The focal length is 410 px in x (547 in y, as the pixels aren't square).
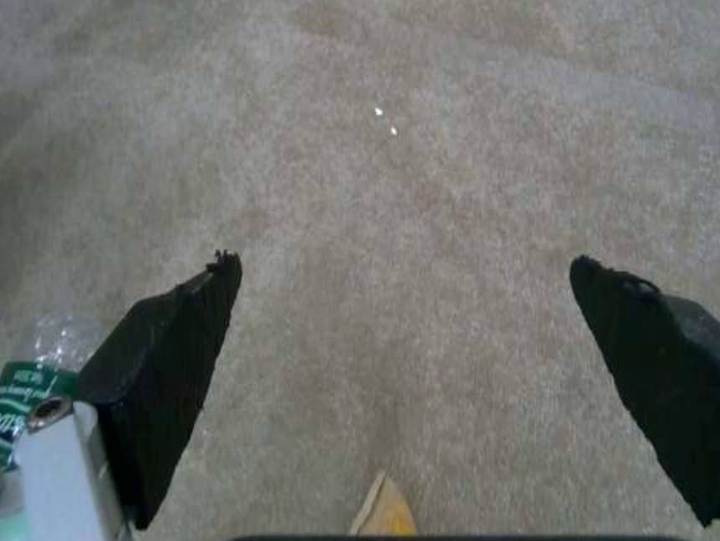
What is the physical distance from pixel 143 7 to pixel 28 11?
0.16m

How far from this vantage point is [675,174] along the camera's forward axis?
1.233ft

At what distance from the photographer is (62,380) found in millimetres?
273

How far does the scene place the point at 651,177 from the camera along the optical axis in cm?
37.6

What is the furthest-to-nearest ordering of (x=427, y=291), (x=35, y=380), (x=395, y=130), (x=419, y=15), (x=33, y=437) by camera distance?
1. (x=419, y=15)
2. (x=395, y=130)
3. (x=427, y=291)
4. (x=35, y=380)
5. (x=33, y=437)

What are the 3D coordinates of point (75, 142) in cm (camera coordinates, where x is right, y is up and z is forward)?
(-31.1, 10.6, 45.9)

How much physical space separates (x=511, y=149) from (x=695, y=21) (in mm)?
291

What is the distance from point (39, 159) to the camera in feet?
1.48

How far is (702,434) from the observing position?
0.08 metres

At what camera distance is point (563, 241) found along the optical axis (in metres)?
0.35

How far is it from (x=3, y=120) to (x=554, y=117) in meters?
0.61

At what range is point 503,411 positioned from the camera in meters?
0.29

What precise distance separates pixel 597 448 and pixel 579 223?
6.01 inches

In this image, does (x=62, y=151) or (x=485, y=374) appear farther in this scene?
(x=62, y=151)

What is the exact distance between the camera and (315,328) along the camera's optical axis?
33.7 cm

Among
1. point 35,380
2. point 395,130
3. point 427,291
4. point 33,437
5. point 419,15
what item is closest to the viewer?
point 33,437

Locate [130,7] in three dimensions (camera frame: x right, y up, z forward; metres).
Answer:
(-0.314, 0.270, 0.570)

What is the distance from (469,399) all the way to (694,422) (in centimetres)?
22.6

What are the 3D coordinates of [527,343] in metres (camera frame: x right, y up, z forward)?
(0.132, -0.043, 0.316)

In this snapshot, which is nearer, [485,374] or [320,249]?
[485,374]

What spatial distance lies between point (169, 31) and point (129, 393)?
0.57 metres

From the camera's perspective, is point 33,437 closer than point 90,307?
Yes

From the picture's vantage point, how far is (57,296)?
371 millimetres
